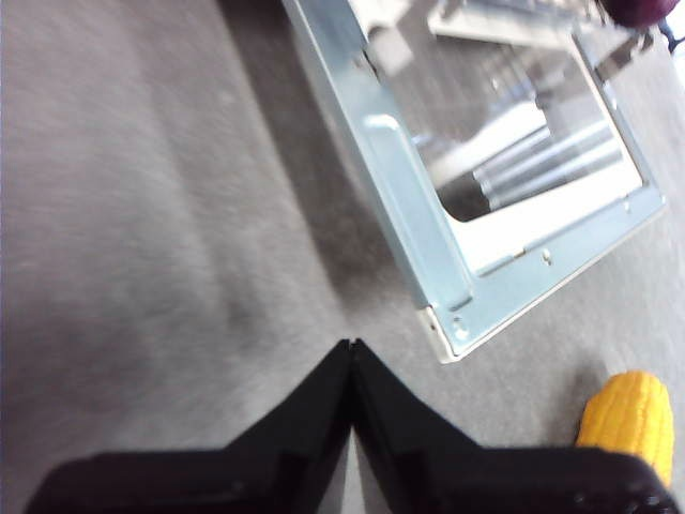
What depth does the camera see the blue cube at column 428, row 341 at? This image doesn't seem to have a blue cube in it.
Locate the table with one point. column 140, row 246
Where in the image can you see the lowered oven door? column 428, row 258
